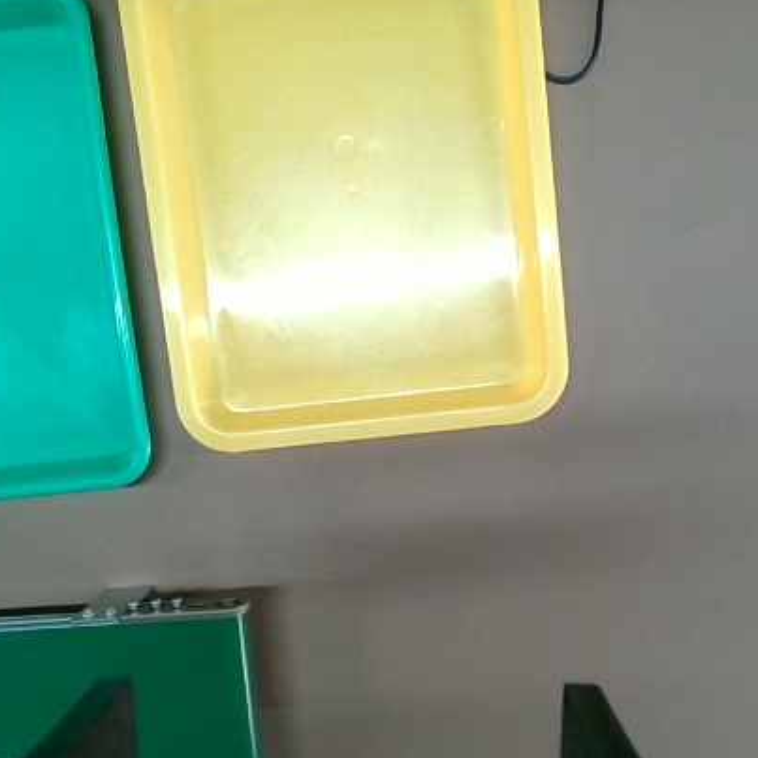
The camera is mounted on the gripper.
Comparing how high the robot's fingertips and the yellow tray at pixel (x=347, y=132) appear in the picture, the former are lower.
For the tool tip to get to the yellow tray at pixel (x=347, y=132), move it 1.0 inches to the left, 8.9 inches up and 14.1 inches forward.
